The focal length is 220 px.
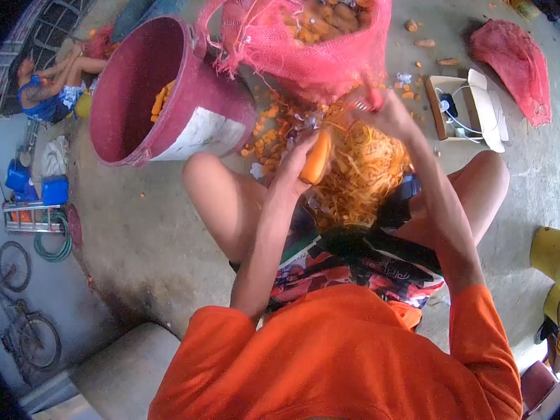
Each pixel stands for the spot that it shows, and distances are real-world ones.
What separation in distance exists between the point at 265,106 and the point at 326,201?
45.5 cm

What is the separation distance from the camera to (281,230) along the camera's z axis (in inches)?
15.85

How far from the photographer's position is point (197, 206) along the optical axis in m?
0.437

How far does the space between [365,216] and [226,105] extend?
1.972 feet

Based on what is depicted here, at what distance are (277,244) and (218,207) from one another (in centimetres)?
13.8

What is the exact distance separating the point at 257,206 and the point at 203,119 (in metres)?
0.280

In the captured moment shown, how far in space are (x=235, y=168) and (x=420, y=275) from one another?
76.4 cm

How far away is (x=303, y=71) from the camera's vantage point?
0.397 metres

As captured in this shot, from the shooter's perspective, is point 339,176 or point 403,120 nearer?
point 403,120

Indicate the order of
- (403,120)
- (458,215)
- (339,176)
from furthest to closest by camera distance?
(339,176) → (403,120) → (458,215)

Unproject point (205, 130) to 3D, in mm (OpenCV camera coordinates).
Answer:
(-211, -224, 558)

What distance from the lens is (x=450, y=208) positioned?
0.902ft

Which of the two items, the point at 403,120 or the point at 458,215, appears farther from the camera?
the point at 403,120

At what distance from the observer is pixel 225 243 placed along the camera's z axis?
17.32 inches

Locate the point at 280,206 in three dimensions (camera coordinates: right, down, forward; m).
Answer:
(0.002, -0.006, 0.397)

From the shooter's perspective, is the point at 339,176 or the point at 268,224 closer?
the point at 268,224

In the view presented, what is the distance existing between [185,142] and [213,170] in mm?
180

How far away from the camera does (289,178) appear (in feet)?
1.296

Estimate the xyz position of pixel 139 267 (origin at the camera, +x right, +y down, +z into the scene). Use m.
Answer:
(-0.921, 0.372, 1.155)

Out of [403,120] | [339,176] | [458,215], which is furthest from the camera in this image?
[339,176]

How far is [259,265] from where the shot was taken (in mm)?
384

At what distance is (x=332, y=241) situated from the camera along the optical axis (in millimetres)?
503

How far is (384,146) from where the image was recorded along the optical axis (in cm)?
62.4
